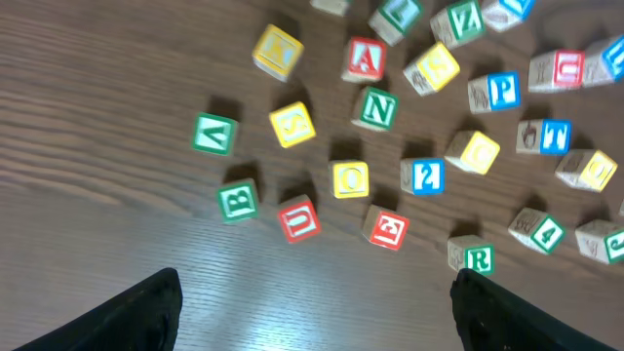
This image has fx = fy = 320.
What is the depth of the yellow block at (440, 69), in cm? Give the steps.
Actual size ≈ 3.1 cm
Endpoints: (427, 52), (449, 80)
Size in the image = sqrt((449 - 427)^2 + (80 - 52)^2) = 36 px
Depth = focal length * actual size / size in the image = 320 * 3.1 / 36 = 27.6 cm
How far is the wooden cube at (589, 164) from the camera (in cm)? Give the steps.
Actual size ≈ 4.2 cm
Endpoints: (574, 188), (598, 150)
Size in the image = sqrt((598 - 574)^2 + (188 - 150)^2) = 45 px
Depth = focal length * actual size / size in the image = 320 * 4.2 / 45 = 29.9 cm
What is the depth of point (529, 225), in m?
0.308
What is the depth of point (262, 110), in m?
0.287
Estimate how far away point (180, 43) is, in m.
0.272
